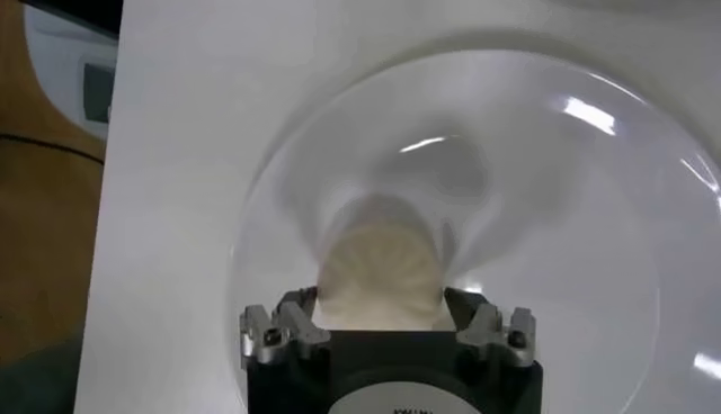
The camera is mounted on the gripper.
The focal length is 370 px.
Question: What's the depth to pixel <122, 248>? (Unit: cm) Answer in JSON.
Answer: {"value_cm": 26.6}

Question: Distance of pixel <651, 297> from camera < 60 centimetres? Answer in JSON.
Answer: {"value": true}

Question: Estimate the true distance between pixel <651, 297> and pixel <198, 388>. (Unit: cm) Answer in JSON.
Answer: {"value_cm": 31.2}

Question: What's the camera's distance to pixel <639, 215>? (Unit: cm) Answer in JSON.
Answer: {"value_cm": 22.3}

